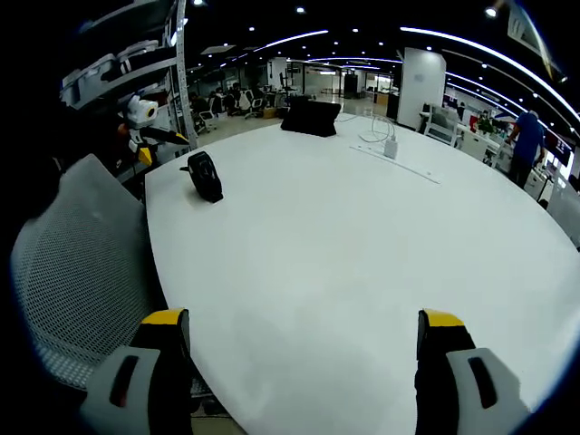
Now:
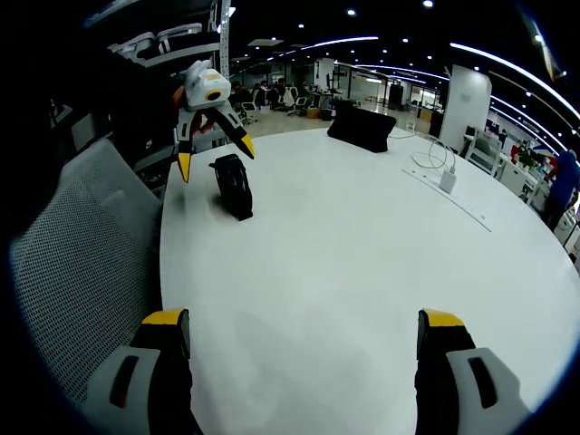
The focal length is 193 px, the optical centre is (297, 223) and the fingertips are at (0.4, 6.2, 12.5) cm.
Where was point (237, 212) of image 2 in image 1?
[211, 197]
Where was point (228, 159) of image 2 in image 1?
[198, 155]
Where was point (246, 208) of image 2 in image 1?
[217, 192]
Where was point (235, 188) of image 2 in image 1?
[206, 177]
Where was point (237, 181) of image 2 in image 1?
[208, 171]
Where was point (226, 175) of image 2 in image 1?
[198, 168]
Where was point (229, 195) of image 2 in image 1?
[202, 184]
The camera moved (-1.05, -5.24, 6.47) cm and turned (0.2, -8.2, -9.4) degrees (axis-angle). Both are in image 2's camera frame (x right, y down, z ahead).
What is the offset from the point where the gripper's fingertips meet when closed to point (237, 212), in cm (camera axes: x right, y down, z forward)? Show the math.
Same point in image 1: (211, 197)
Lens distortion: too large to triangulate
Estimated depth: about 29.4 cm
Right of the camera: about -9.4 cm
Down from the camera: about -1.7 cm
From the fingertips = (right, down, depth) - fingertips = (-9.4, -1.7, 29.4) - (0.4, 6.2, 12.5) = (-9.8, -7.9, 16.9) cm
Between the fingers? no
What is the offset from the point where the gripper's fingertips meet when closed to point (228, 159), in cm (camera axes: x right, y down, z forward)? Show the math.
Same point in image 1: (198, 155)
Lens distortion: too large to triangulate
Estimated depth: about 27.6 cm
Right of the camera: about -10.7 cm
Down from the camera: about -10.0 cm
From the fingertips = (right, down, depth) - fingertips = (-10.7, -10.0, 27.6) - (0.4, 6.2, 12.5) = (-11.1, -16.2, 15.1) cm
Between the fingers? no
